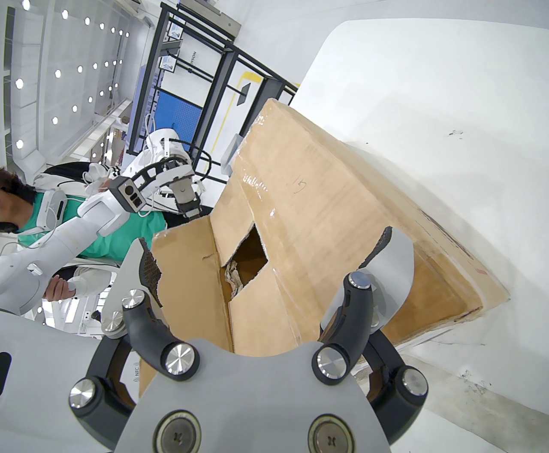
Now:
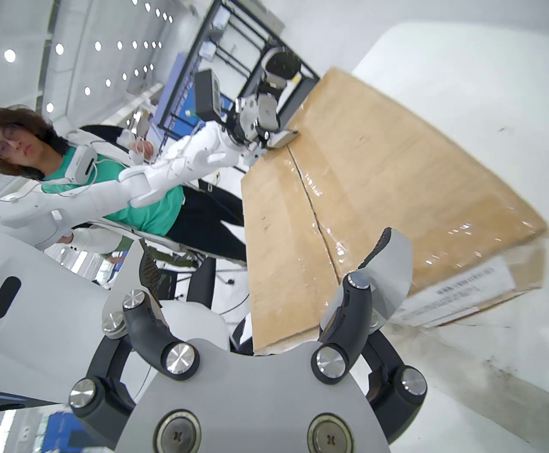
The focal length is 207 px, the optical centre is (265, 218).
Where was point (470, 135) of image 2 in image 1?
[424, 142]
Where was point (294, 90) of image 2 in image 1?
[259, 92]
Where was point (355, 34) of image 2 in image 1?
[313, 24]
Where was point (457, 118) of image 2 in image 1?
[410, 124]
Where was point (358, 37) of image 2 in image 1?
[317, 27]
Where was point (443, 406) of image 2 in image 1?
[425, 420]
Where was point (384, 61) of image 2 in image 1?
[335, 65]
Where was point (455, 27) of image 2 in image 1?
[399, 21]
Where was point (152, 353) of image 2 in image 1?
on the gripper
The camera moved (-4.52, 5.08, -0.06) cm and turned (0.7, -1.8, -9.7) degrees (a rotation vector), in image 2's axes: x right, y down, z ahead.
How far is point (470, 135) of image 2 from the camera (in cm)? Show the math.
In image 1: (424, 142)
Lens distortion: too large to triangulate
Estimated depth ~ 24.7 cm
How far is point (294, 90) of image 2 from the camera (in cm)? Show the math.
In image 1: (259, 92)
Lens distortion: small
Corrected for the turn = (259, 92) rotated by (-0.7, 1.8, 9.7) degrees = (286, 97)
Parallax in x = 286 - 294 = -8 px, too small to triangulate
Estimated depth ~ 143.4 cm
